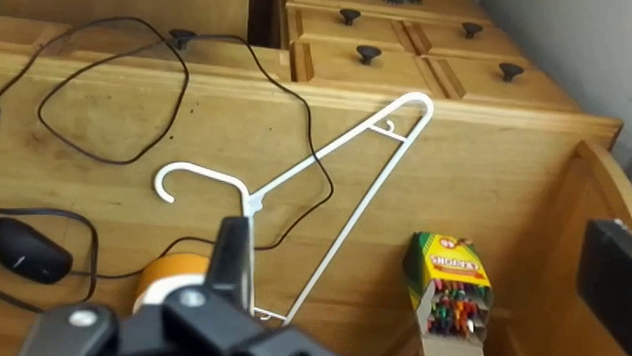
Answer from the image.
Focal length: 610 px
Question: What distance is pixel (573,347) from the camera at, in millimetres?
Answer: 711

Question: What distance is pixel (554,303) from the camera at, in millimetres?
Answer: 757

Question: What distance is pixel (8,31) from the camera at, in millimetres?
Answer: 670

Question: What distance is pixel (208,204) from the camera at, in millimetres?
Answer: 716

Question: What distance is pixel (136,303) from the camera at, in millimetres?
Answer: 735

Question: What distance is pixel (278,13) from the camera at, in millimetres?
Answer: 966

